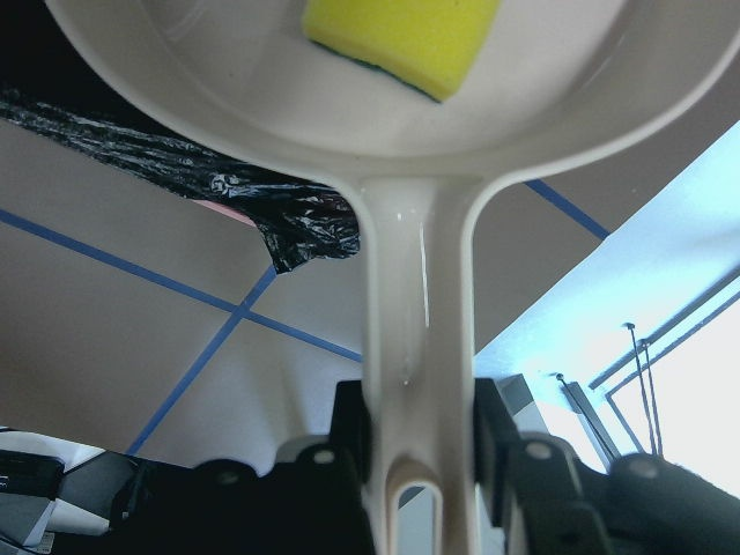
<question>How far into the scene is pixel <335, 103>, counting from the camera? Answer in inches. Reply in plain English.</question>
<answer>Around 8.0 inches.</answer>
<question>Depth estimate for pixel <394, 503>, please. Answer in inches. Reply in plain English.</question>
<answer>Estimated at 5.7 inches.</answer>
<question>How far is pixel <65, 361> from me, looking through this camera? Answer in inches. Reply in plain English.</question>
<answer>Its depth is about 18.6 inches.</answer>
<question>From pixel <279, 44>, how far is pixel <178, 36>? Answer in inches. Reply in plain English.</question>
<answer>I'd say 1.4 inches.</answer>
<question>Using depth, how far is pixel <394, 503> from pixel <579, 22>? Answer in inches. Reply in plain English.</question>
<answer>Just about 7.0 inches.</answer>
